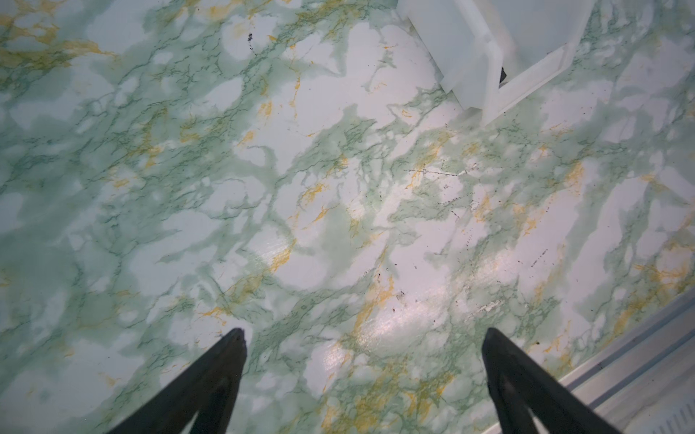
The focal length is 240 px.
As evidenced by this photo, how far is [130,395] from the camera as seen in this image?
0.22 meters

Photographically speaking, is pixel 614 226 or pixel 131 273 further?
pixel 614 226

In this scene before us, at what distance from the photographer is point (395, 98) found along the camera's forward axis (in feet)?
0.87

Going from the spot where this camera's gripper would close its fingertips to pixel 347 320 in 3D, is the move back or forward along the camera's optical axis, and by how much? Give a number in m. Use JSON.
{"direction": "forward", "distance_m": 0.152}

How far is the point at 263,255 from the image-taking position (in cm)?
24.0

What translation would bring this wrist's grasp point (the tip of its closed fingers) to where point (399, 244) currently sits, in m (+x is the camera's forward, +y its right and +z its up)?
(0.162, 0.043, 0.010)

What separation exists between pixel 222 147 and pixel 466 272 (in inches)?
11.08

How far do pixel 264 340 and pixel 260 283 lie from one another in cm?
5.1

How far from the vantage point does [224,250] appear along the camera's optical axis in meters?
0.24

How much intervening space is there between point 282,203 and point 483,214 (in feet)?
0.71

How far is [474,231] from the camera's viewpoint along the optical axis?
0.27m

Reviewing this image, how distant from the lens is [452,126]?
271 mm

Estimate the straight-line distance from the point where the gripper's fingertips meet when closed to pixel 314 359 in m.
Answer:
0.18

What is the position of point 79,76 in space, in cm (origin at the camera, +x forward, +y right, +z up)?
(22.9, -26.4, 11.1)

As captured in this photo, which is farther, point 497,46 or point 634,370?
point 634,370

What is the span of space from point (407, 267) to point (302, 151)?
0.16 m

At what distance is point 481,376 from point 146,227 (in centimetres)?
36.5

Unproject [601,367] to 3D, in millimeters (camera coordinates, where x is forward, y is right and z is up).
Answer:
(276, 275, -176)

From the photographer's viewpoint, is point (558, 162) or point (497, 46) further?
point (558, 162)

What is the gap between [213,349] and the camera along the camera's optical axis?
3.16 inches

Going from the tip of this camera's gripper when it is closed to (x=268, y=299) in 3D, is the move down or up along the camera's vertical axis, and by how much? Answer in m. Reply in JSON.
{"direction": "down", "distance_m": 0.037}

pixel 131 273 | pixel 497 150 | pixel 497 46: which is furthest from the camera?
pixel 497 150

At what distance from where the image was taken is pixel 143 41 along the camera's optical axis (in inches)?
9.35

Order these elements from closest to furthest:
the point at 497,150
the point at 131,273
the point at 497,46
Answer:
the point at 497,46 < the point at 131,273 < the point at 497,150

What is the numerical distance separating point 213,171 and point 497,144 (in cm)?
30.5

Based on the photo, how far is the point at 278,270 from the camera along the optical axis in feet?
0.79

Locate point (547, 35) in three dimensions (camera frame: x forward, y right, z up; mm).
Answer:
(255, 197, 164)
